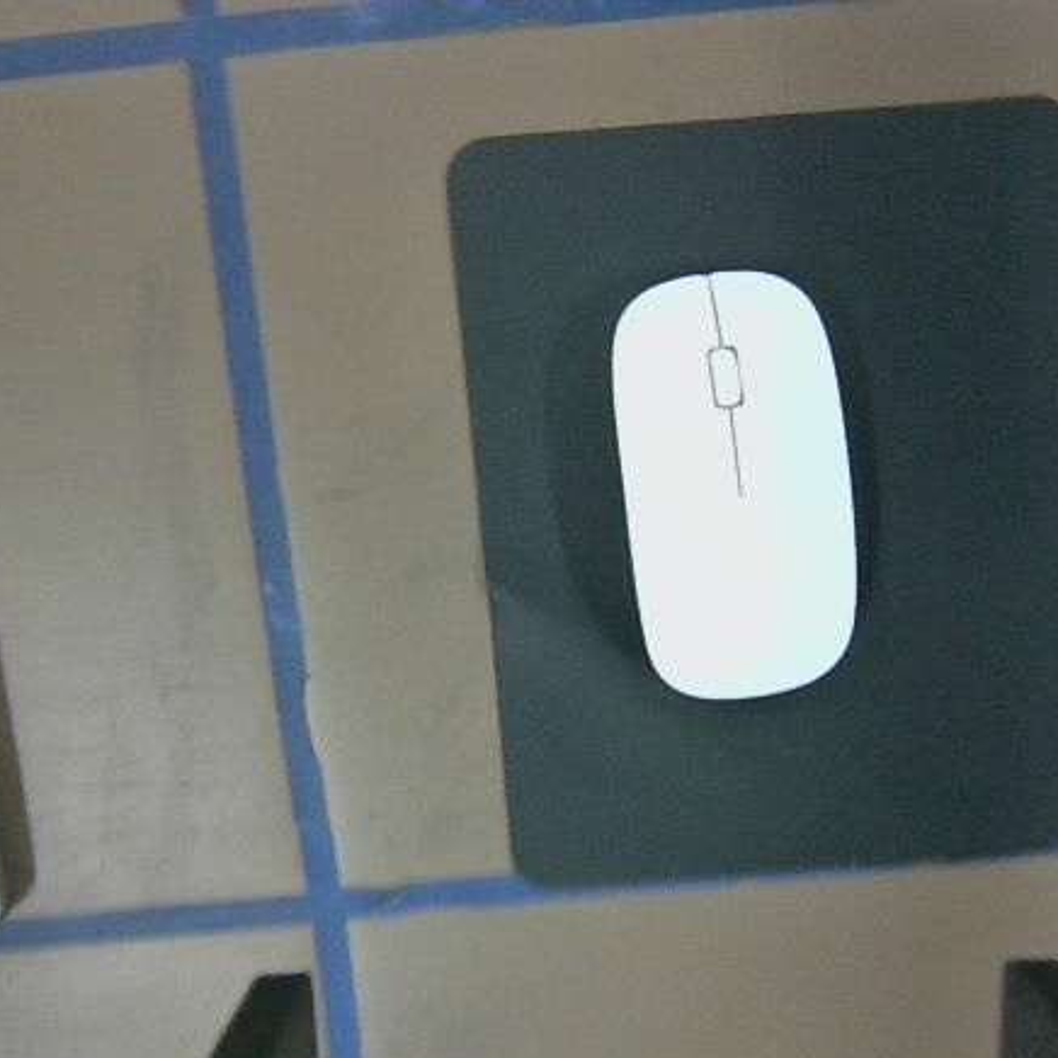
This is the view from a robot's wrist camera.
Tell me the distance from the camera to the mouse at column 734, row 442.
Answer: 28.2 cm
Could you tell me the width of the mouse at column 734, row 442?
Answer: 5.6 cm
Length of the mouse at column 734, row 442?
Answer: 11.1 cm
